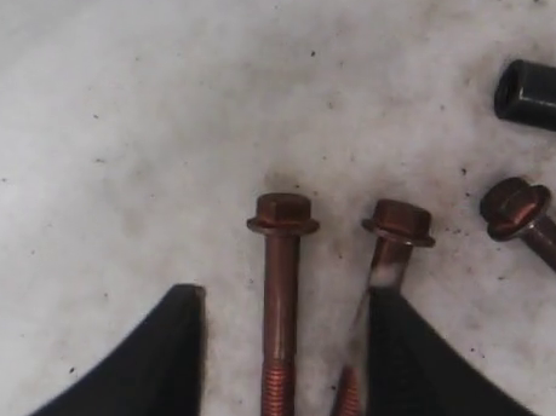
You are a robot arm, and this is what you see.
How far is the surface at (447, 90) from me, looking through this camera?
Estimated at 174 millimetres.

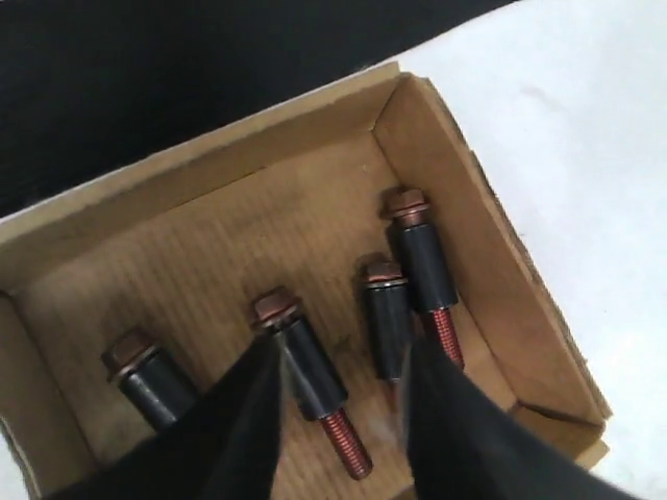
How far is the surface at (5, 99) from me, looking through this camera?
Estimated at 178 millimetres.

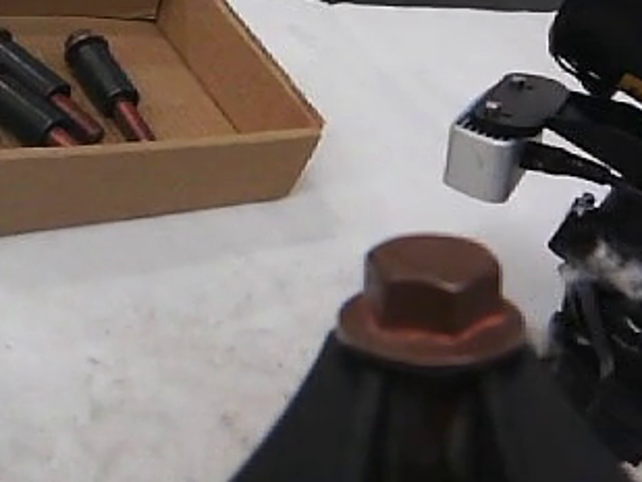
How far is the surface at (48, 256) from me, looking through this camera?
Estimated at 399 millimetres.

